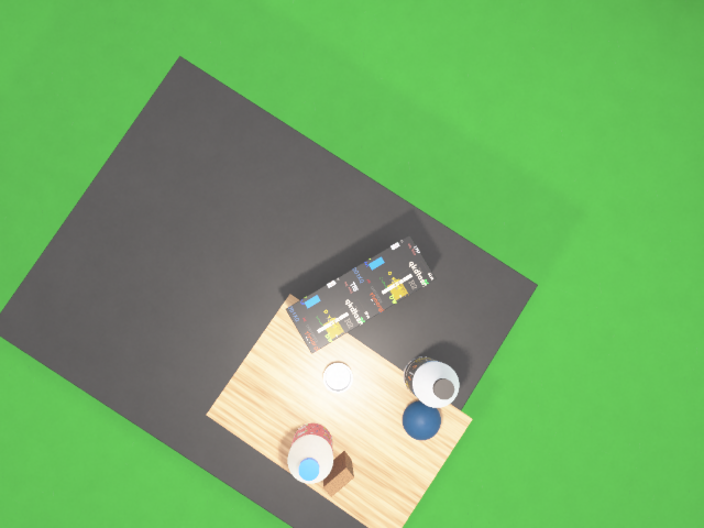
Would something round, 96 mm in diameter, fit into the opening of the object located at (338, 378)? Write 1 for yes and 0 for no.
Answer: 0
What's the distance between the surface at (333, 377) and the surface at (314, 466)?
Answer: 238 mm.
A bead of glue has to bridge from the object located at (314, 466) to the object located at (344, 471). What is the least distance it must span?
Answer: 12 mm.
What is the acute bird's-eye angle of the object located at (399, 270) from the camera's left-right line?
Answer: 31°.
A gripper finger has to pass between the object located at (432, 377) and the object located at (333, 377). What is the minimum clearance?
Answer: 90 mm.
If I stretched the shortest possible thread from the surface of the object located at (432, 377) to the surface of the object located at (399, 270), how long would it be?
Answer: 104 mm.
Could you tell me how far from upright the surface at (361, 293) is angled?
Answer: 90°.
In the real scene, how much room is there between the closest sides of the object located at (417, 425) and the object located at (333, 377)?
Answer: 101 mm.
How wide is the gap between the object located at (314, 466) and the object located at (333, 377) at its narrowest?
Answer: 60 mm.
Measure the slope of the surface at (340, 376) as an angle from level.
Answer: 0°.
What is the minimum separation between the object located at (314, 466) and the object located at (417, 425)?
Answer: 123 mm.
